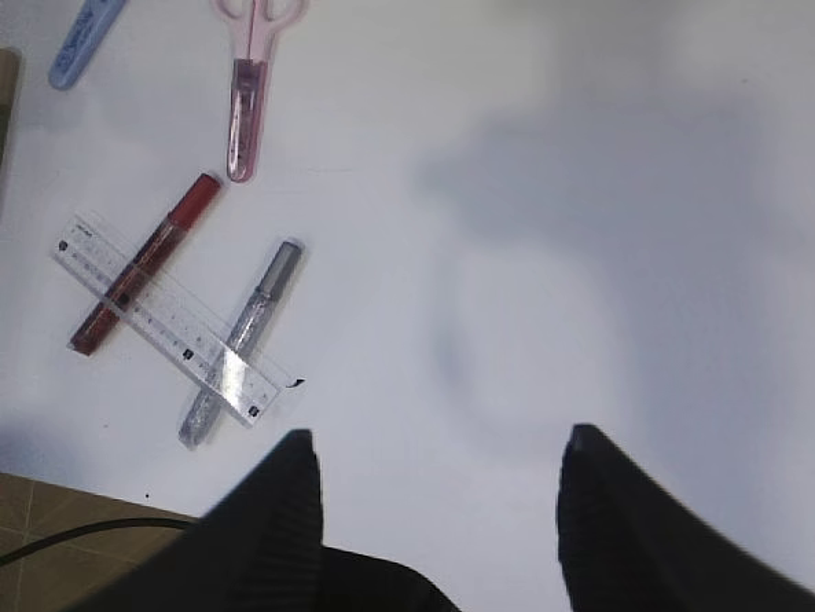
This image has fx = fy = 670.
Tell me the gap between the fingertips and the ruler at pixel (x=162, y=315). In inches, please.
Roughly 12.3 inches.
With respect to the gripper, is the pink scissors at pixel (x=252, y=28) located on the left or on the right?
Left.
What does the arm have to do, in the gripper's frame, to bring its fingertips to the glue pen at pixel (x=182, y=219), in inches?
5.5 inches to the left, 1.7 inches down, 10.8 inches forward.
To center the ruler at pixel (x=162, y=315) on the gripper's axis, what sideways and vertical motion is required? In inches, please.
6.0 inches to the left, 3.7 inches down.
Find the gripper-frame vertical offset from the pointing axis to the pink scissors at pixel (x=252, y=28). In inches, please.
2.2 inches up.
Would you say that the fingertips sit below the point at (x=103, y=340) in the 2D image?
Yes.
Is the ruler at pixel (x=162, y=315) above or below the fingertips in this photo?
Above.
